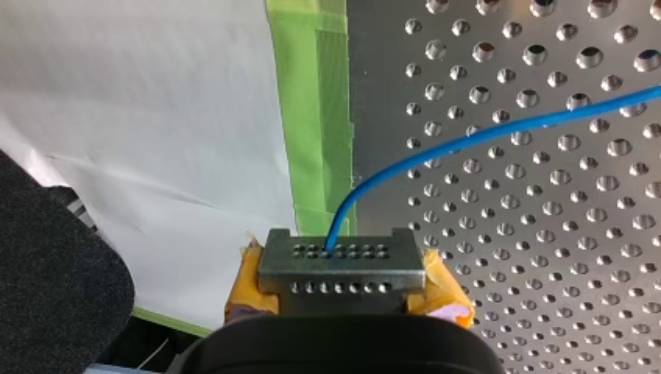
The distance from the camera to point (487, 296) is thirty centimetres.
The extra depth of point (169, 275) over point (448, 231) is nineteen centimetres.
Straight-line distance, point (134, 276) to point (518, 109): forty-four centimetres.
